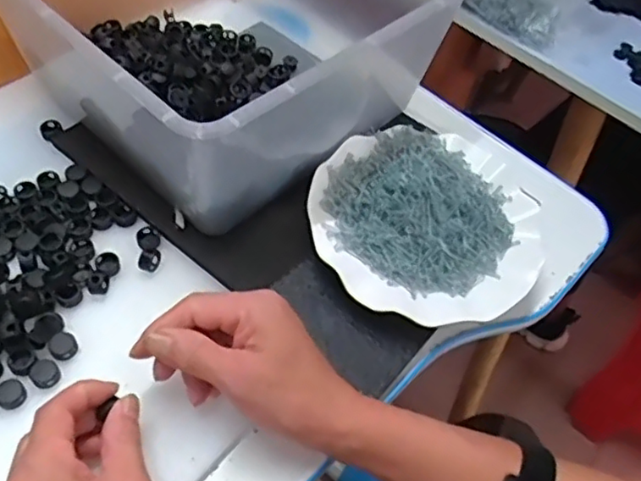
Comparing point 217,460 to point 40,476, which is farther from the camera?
point 217,460

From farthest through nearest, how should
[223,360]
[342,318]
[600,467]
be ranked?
[600,467] → [342,318] → [223,360]

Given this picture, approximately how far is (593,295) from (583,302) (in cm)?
3.0

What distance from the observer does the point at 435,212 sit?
1.589 feet

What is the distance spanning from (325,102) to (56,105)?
0.774 feet

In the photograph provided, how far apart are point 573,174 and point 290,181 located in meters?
0.375

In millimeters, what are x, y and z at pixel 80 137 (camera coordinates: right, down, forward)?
(-203, -87, 536)

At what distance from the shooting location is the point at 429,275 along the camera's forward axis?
1.522 feet

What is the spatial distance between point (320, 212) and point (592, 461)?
0.944 metres

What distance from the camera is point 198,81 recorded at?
0.545 meters

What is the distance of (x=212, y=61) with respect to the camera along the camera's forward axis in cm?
57.2

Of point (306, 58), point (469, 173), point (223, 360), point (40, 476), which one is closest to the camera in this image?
point (40, 476)

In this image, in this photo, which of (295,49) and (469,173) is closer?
(469,173)

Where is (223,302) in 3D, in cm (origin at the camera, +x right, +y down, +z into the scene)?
(-5.7, 3.7, 37.3)

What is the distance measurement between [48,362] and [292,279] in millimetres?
172

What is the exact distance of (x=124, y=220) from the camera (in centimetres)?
48.7

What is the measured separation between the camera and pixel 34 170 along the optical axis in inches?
19.79

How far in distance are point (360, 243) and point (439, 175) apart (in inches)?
3.55

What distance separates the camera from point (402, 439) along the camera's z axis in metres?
0.368

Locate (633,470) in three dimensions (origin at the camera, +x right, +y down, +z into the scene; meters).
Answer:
(0.574, 0.421, 1.123)

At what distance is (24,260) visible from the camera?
17.63 inches

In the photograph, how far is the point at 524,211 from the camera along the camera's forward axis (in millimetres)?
507

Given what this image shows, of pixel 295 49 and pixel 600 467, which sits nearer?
pixel 295 49
